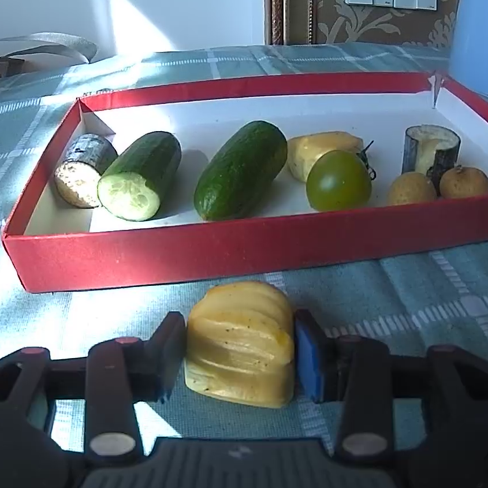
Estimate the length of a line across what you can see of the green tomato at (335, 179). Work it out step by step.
True size: about 3.4 cm
Edge pixels: (306, 183), (370, 176)
Size in the image = sqrt((370 - 306)^2 + (183 - 176)^2) = 64 px
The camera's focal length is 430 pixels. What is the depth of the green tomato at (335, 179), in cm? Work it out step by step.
Depth = focal length * true size / size in the image = 430 * 3.4 / 64 = 22.8 cm
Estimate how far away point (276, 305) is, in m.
0.145
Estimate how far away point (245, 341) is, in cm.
13.4
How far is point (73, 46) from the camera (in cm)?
49.4
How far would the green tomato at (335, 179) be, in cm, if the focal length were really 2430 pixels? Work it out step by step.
Depth = focal length * true size / size in the image = 2430 * 3.4 / 64 = 129.1 cm
